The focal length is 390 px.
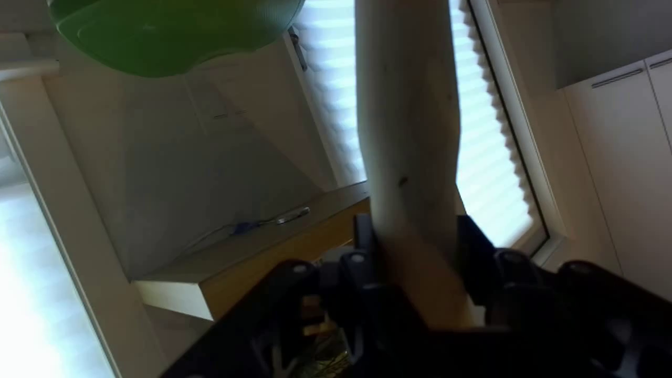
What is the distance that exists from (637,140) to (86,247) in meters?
1.897

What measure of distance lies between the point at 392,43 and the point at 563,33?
209.2 cm

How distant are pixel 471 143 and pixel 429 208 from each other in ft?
4.613

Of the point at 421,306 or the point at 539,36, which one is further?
the point at 539,36

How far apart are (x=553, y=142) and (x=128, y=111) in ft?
5.407

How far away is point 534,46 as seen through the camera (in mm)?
1700

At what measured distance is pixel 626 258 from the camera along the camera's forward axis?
1.795m

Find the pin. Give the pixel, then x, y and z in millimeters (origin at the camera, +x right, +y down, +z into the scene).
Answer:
(407, 105), at (22, -27, 123)

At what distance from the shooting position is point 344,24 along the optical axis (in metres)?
0.964

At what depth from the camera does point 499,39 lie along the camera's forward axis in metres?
1.542

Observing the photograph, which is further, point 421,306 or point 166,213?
point 166,213

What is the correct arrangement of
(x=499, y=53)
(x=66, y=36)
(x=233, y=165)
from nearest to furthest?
(x=66, y=36) < (x=233, y=165) < (x=499, y=53)

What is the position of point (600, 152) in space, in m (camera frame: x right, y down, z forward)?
(1.162, -0.170, 1.709)

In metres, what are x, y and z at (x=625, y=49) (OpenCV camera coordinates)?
(1.204, -0.597, 1.621)

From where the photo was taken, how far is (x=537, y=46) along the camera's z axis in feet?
5.638

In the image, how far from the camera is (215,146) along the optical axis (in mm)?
705

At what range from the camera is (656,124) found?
149.1 cm

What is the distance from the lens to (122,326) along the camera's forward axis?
57.3 cm
